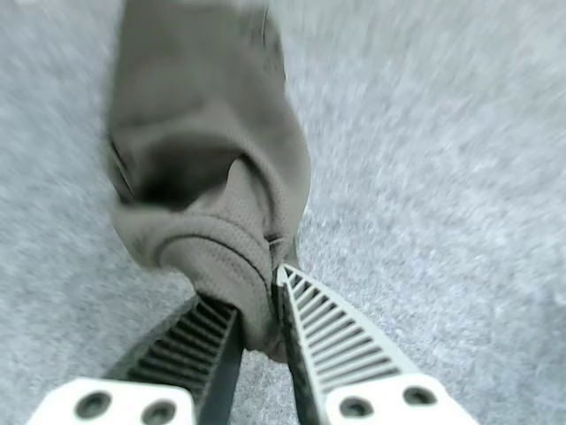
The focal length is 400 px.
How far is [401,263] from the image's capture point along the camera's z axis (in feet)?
0.975

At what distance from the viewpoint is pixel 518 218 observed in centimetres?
29.9

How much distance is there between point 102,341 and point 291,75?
249 millimetres

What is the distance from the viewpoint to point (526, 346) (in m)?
0.284

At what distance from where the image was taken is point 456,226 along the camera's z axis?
0.300 m

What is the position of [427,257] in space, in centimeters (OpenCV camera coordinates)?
(10.8, 3.3, 29.7)

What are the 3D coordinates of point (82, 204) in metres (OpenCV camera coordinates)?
(-0.156, -0.007, 0.312)

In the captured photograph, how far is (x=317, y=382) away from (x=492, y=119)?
29.6cm

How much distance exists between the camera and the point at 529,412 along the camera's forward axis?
0.277 m

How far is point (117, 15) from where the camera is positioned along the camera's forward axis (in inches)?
13.07

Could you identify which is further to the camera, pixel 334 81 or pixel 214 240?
pixel 334 81

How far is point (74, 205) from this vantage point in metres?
0.312

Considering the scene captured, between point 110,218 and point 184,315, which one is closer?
point 184,315

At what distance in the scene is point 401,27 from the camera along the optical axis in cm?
32.2

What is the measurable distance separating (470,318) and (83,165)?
12.41 inches

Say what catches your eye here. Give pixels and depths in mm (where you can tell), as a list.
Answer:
- grey carpeted table (460,133): 310 mm
- dark olive shirt (203,168)

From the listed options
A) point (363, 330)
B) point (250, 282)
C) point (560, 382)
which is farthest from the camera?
point (560, 382)

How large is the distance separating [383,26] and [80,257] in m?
0.299
